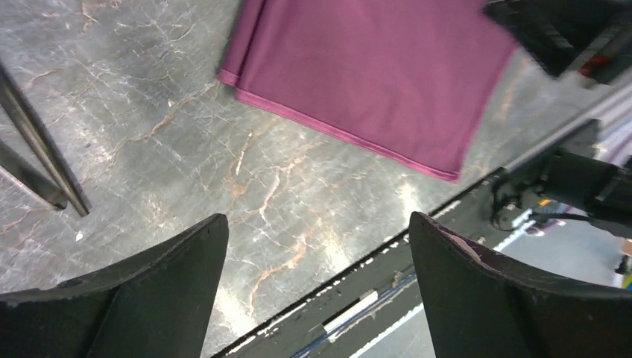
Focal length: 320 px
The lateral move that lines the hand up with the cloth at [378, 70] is 5.0 cm right.
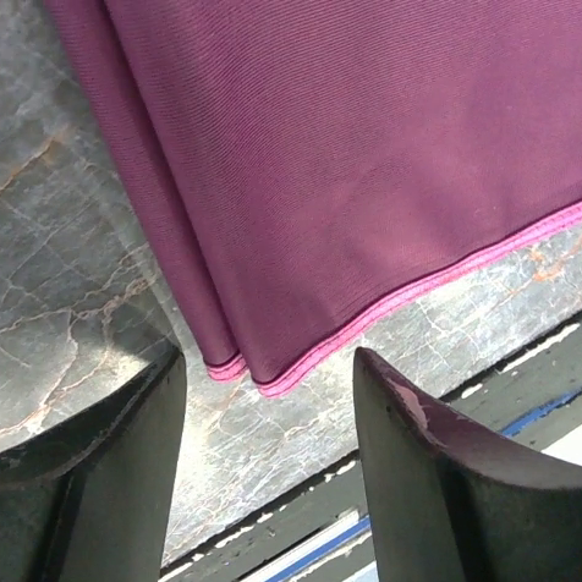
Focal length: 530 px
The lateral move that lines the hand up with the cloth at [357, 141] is 2.3 cm right.
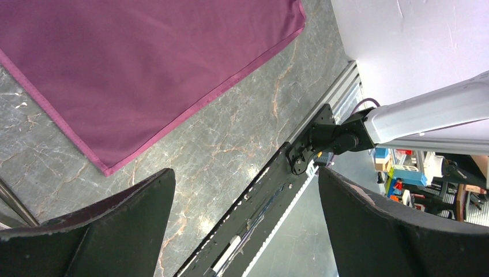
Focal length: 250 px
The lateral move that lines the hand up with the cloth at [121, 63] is 15.1 cm left.
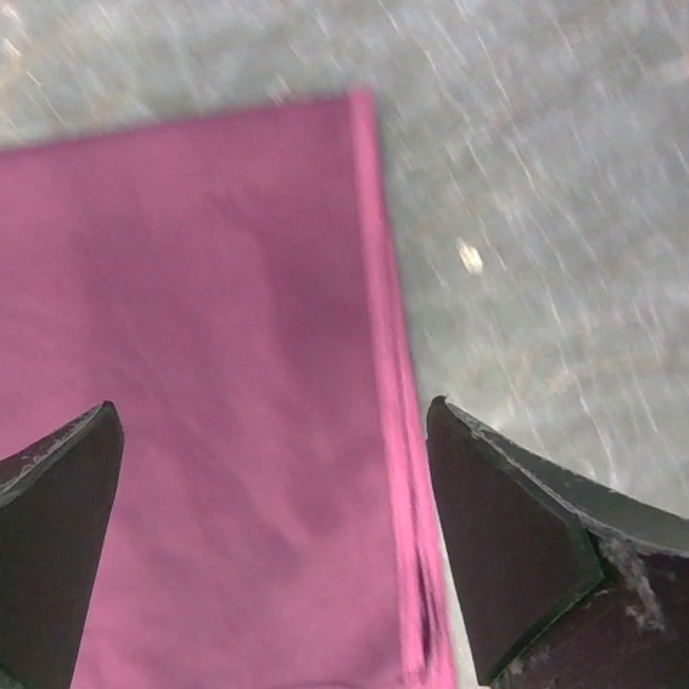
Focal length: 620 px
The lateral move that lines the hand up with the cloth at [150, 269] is 4.9 cm left.
